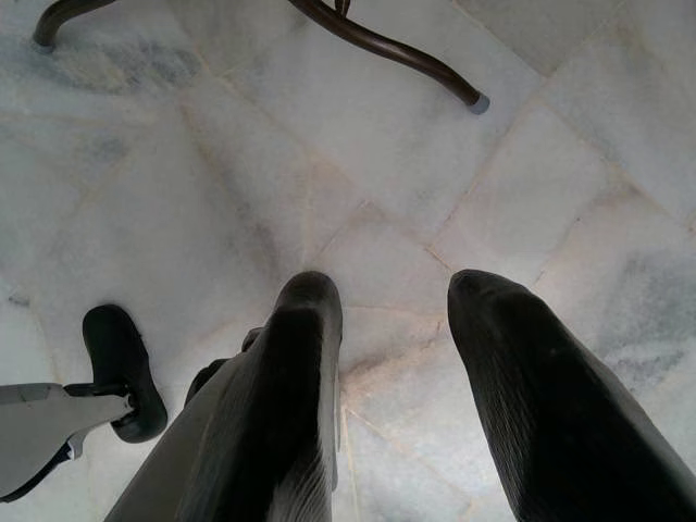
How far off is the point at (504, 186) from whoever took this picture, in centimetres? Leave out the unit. 62.8
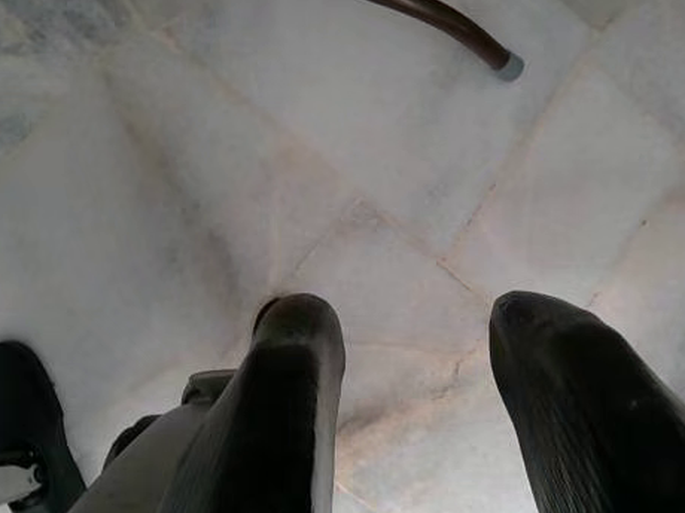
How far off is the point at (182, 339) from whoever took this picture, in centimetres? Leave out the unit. 62.9
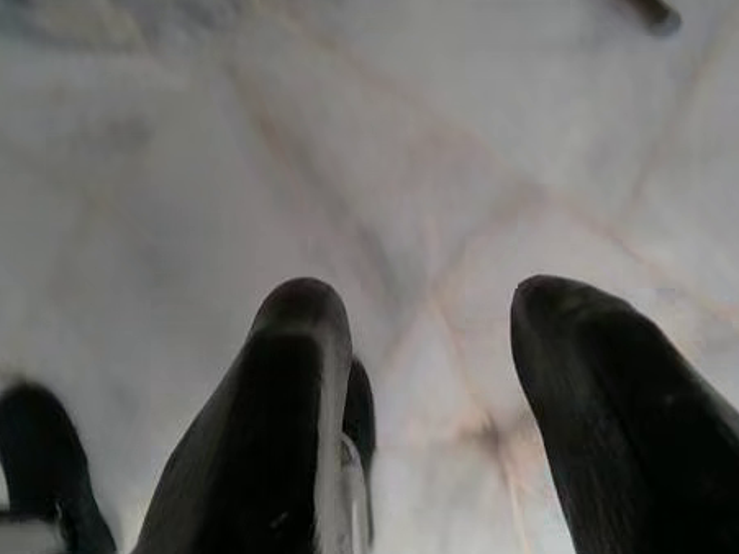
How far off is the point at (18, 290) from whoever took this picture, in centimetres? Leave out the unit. 62.9
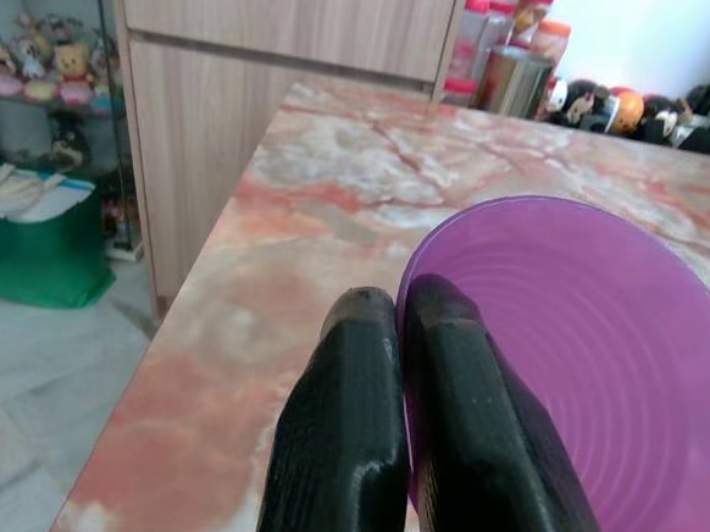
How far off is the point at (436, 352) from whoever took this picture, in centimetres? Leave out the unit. 7.0
